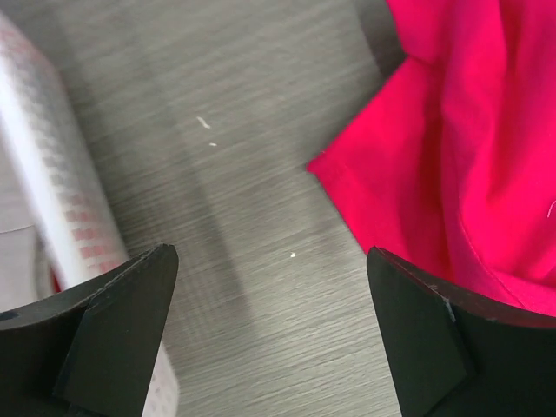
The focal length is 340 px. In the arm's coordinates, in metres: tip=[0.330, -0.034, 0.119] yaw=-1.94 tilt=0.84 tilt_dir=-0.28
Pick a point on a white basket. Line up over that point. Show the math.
White basket: pixel (47, 152)
Going straight down, the gripper lands at: (285, 228)
Error right in the image ~ -0.111 m
Error up in the image ~ 0.045 m
Image right, in the arm's axes = (cos(yaw), sin(yaw)) = (cos(-1.94), sin(-1.94)) = (-0.361, -0.933)
Image up, in the arm's axes = (-sin(yaw), cos(yaw)) = (0.933, -0.361)
Move = error right * image right + error up * image up = -0.111 * (-0.361, -0.933) + 0.045 * (0.933, -0.361) = (0.082, 0.087) m
Goal = tip + move = (0.330, -0.034) + (0.082, 0.087) = (0.412, 0.053) m
Distance to move = sqrt(0.082**2 + 0.087**2) = 0.120 m
Lined up before the move (within 0.02 m)? 0.120 >= 0.02, so no
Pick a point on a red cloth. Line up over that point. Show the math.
Red cloth: pixel (448, 215)
Going straight down, the gripper lands at: (285, 228)
Error right in the image ~ 0.093 m
Error up in the image ~ 0.014 m
Image right, in the arm's axes = (cos(yaw), sin(yaw)) = (cos(-1.94), sin(-1.94)) = (-0.361, -0.933)
Image up, in the arm's axes = (-sin(yaw), cos(yaw)) = (0.933, -0.361)
Move = error right * image right + error up * image up = 0.093 * (-0.361, -0.933) + 0.014 * (0.933, -0.361) = (-0.021, -0.092) m
Goal = tip + move = (0.330, -0.034) + (-0.021, -0.092) = (0.309, -0.126) m
Distance to move = sqrt((-0.021)**2 + (-0.092)**2) = 0.094 m
Lined up before the move (within 0.02 m)? 0.094 >= 0.02, so no
